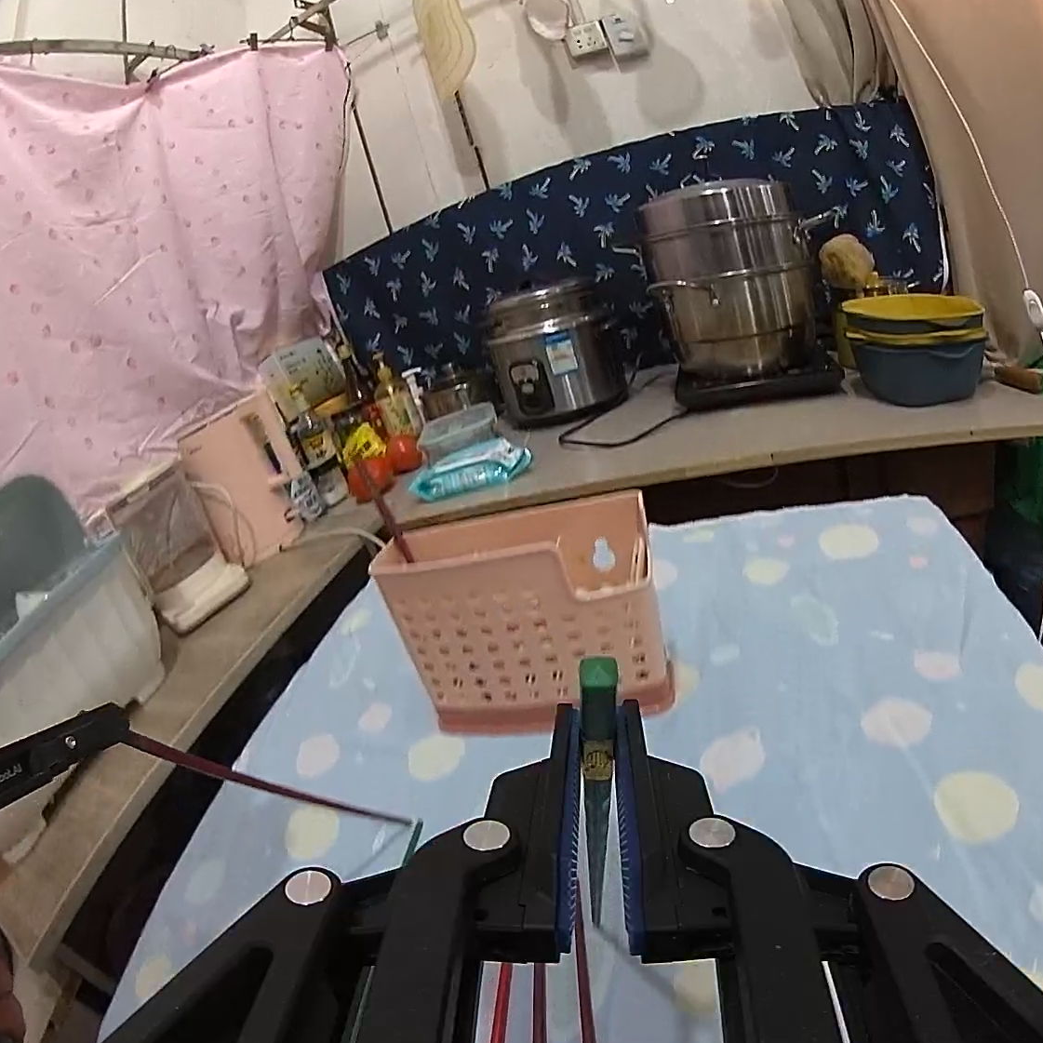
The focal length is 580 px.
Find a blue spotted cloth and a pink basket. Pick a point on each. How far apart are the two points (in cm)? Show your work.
Blue spotted cloth: pixel (865, 708), depth ≈ 35.0 cm
Pink basket: pixel (499, 611), depth ≈ 37.0 cm
Difference across the image ≈ 25.2 cm
Depth difference = 37.0 - 35.0 = 2.0 cm
Straight-line distance = √(difference across the image² + depth difference²) = √(25.2² + 2.0²) = 25.3 cm
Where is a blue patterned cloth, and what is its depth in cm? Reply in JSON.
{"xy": [410, 296], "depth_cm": 123.5}
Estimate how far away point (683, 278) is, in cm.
81.6
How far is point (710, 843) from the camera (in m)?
0.07
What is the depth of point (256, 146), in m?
0.84
